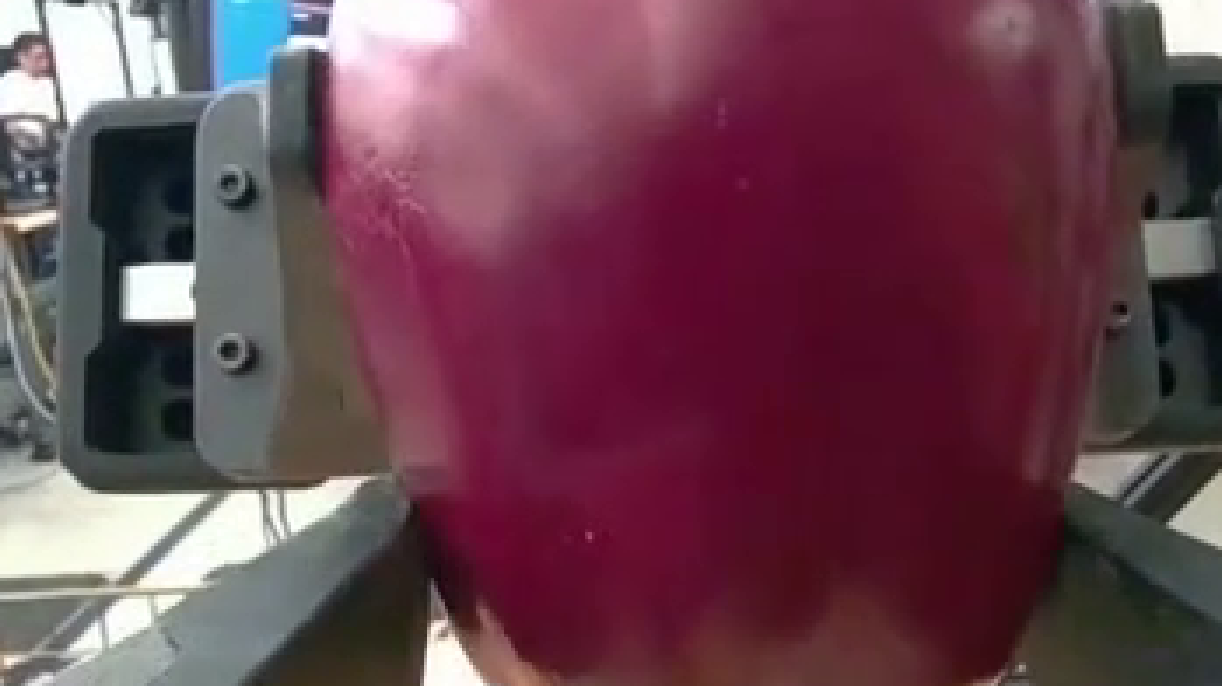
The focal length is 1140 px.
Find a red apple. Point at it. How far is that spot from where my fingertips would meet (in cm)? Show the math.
Where the fingertips would meet: at (730, 549), depth ≈ 11.0 cm
Red apple: at (723, 92), depth ≈ 7.4 cm
Forward = object depth - fingertip depth = 7.4 - 11.0 = -3.6 cm
Right of the fingertips ≈ -0.4 cm
Down from the fingertips ≈ -3.6 cm
Total distance = √(forward² + right² + down²) = √((-3.6)² + (-0.4)² + (-3.6)²) = 5.1 cm
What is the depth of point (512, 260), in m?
0.080
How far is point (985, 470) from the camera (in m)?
0.085
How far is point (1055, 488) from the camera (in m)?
0.090
